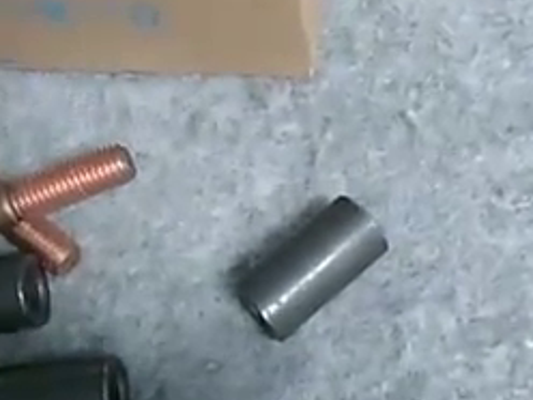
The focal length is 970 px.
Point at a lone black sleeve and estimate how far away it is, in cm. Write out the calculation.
Location: (312, 265)
Endpoints: (252, 318), (370, 215)
Size in pixels = √((370 − 252)² + (318 − 215)²) = 157 px
True size ≈ 3.6 cm
Depth = focal length × true size ÷ size in pixels = 970 × 3.6 ÷ 157 = 22.2 cm
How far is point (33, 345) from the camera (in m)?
0.229
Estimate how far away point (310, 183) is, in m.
0.242
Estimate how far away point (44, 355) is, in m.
0.228
